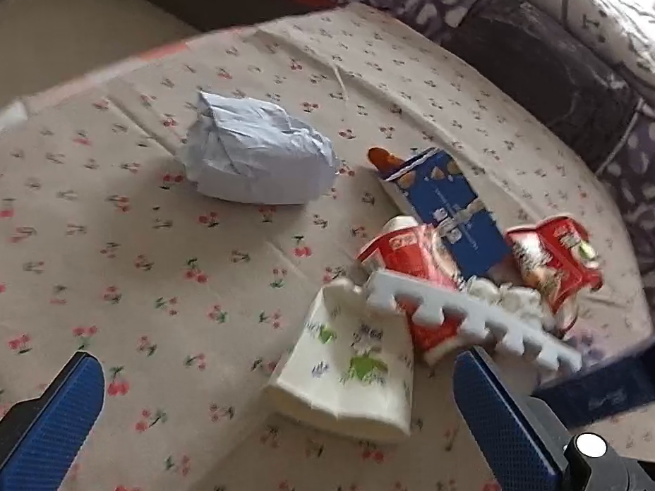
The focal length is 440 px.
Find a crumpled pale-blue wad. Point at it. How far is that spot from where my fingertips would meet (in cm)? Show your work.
Where the fingertips would meet: at (278, 349), depth ≈ 13.1 cm
Crumpled pale-blue wad: at (256, 157), depth ≈ 27.1 cm
Ahead = object depth − fingertip depth = 27.1 − 13.1 = 14.0 cm
Right of the fingertips ≈ -1.4 cm
Down from the fingertips ≈ -8.4 cm
Straight-line distance = √(ahead² + right² + down²) = √(14.0² + (-1.4)² + (-8.4)²) = 16.4 cm
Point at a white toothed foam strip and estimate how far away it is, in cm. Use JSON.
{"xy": [470, 323], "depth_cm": 22.1}
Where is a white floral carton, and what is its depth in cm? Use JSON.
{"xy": [348, 374], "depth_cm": 22.3}
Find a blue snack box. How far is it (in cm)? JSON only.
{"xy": [449, 199], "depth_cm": 30.6}
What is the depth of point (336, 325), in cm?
23.7
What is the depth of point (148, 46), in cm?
88.1
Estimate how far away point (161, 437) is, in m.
0.211
